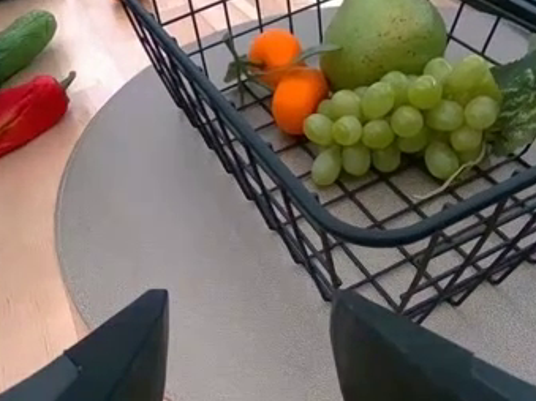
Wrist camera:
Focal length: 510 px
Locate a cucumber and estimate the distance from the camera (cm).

(19, 46), 43.8 centimetres

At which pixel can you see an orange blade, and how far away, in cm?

I don't see the orange blade anywhere in the frame.

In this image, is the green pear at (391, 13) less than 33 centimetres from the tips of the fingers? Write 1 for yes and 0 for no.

1

